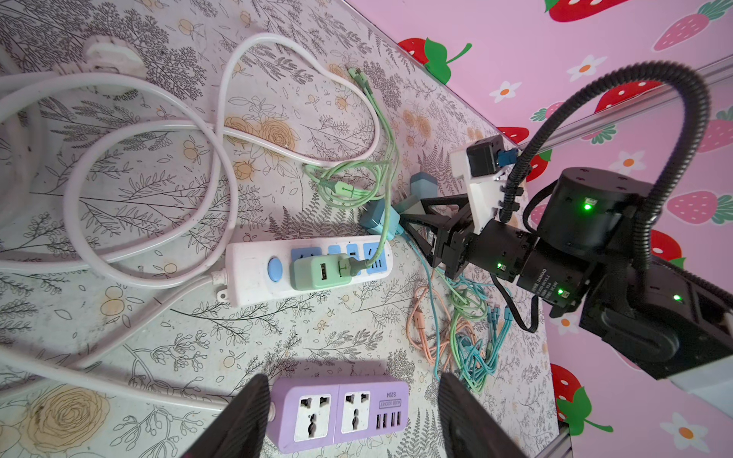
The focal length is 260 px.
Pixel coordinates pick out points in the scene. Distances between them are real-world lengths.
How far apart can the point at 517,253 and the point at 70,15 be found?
43.1cm

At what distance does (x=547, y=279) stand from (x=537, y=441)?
1.613ft

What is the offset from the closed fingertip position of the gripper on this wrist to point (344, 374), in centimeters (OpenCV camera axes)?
(-1.5, 9.4, 19.2)

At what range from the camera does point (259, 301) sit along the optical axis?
0.220 m

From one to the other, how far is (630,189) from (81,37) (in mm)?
442

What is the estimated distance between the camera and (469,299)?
17.32 inches

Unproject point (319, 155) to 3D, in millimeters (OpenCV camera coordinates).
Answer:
(-46, -94, 312)

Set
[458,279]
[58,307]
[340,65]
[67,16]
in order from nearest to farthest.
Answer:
1. [58,307]
2. [67,16]
3. [340,65]
4. [458,279]

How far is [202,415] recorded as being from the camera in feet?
0.677

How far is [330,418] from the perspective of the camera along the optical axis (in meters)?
0.238

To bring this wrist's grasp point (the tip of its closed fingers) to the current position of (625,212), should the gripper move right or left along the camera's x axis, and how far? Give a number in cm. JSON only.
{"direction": "right", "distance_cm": 21.0}

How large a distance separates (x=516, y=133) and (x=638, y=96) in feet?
0.793

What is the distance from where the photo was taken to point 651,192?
187mm

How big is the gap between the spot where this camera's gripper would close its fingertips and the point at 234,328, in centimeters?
17.6

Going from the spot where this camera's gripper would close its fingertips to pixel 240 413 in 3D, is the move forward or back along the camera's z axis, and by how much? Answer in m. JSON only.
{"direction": "back", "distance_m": 0.028}

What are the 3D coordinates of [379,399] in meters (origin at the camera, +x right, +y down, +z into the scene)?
(0.024, 0.163, 0.275)

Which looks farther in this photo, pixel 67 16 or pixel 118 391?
pixel 67 16

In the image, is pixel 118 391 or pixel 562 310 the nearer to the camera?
pixel 118 391

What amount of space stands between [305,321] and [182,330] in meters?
0.108

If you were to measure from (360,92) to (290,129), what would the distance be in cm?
13.3

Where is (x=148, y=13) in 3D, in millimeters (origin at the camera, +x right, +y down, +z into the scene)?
(-184, -186, 227)

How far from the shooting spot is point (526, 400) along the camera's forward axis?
52.4 cm

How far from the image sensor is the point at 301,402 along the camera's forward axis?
23.0cm

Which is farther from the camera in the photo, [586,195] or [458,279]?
[458,279]

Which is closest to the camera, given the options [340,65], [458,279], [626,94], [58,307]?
[58,307]

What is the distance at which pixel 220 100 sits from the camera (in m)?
0.243

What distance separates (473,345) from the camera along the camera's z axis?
0.425 metres
